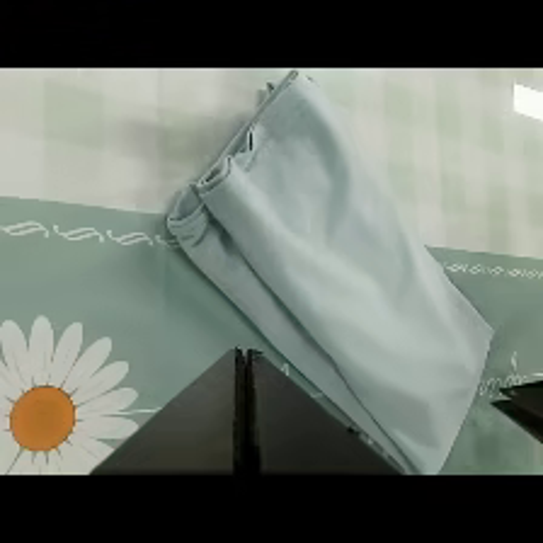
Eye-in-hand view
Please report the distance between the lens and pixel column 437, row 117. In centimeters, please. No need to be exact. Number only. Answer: 58
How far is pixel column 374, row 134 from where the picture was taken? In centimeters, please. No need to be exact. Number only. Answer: 53
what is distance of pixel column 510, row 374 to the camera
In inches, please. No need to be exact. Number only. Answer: 24
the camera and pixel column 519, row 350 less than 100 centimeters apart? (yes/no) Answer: yes
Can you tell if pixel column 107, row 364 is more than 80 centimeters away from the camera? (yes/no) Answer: no
